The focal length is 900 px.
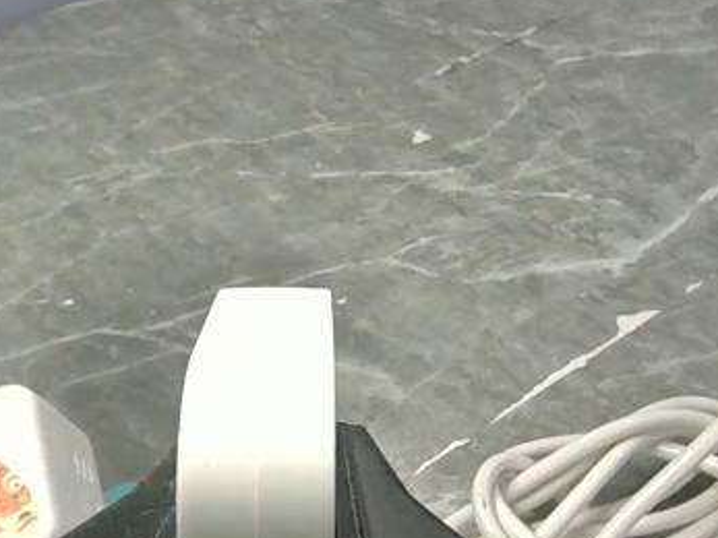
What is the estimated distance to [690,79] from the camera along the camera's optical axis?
0.55 m

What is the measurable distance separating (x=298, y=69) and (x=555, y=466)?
1.180 feet

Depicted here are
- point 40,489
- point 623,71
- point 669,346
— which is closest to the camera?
point 40,489

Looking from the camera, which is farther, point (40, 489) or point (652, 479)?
point (652, 479)

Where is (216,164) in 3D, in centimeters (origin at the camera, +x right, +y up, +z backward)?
(-8.5, 6.1, -53.5)

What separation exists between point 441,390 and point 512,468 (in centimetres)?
7.6

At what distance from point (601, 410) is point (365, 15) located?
36.5 centimetres

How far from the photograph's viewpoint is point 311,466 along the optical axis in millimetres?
95

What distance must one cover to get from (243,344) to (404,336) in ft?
1.04

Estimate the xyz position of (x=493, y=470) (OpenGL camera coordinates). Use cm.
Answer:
(4.8, -7.2, -32.0)

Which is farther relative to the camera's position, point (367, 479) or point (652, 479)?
point (652, 479)

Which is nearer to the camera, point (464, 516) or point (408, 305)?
point (464, 516)

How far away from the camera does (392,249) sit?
469 mm

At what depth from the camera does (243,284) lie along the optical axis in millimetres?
460

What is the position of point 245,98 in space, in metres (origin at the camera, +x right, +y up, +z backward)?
(-0.074, 0.109, -0.583)

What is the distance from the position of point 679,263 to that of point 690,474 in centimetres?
14.4

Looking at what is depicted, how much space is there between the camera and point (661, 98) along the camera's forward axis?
0.54 metres

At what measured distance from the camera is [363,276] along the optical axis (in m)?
0.46

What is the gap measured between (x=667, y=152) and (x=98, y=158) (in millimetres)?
332

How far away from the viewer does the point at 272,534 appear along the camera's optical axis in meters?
0.10

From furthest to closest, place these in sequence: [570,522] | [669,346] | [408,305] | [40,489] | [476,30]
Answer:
[476,30] > [408,305] > [669,346] > [570,522] > [40,489]

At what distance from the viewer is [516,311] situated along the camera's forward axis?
1.412 feet

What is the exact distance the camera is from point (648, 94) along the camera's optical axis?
0.54m
